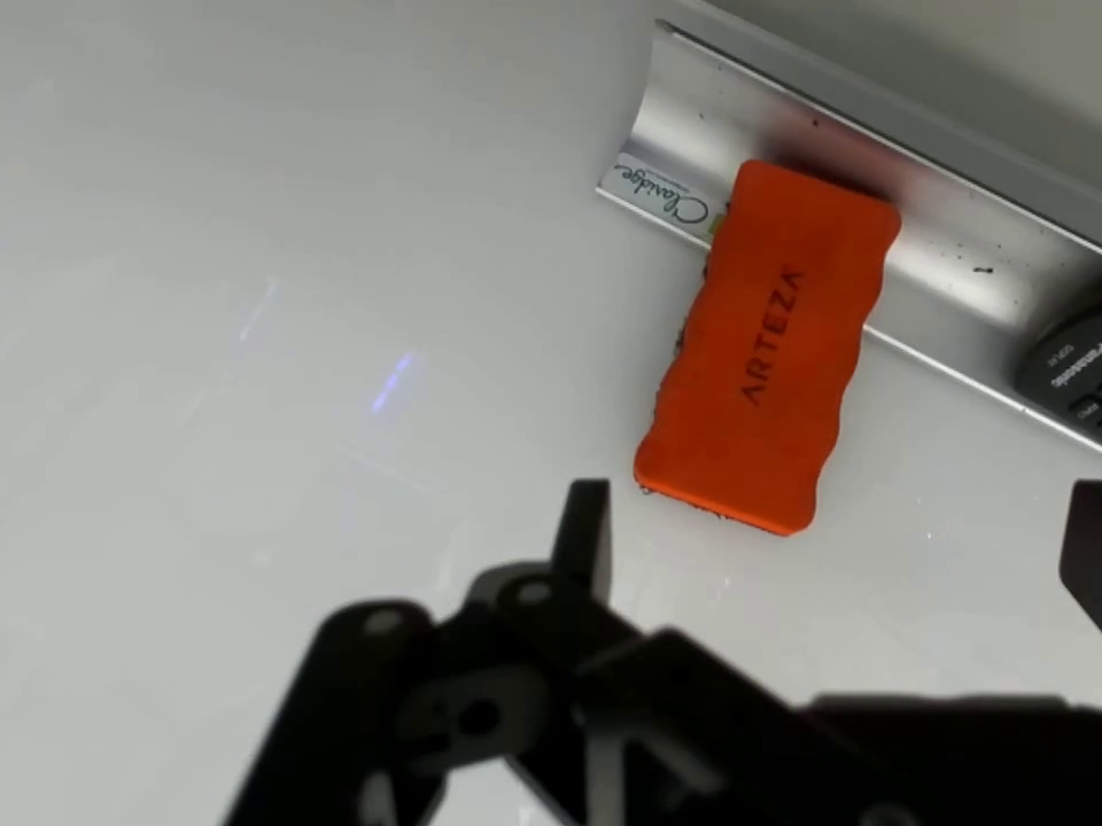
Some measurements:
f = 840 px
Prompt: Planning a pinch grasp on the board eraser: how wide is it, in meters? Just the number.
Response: 0.053

